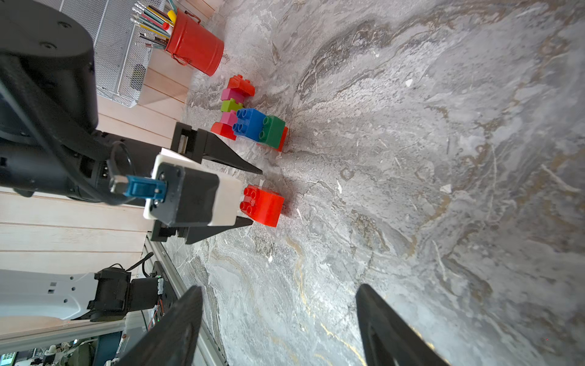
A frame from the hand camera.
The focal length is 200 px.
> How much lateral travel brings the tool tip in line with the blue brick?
Roughly 4.0 cm left.
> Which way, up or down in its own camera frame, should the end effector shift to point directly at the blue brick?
The gripper should go up.
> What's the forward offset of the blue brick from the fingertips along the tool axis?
Looks like 17.8 cm.
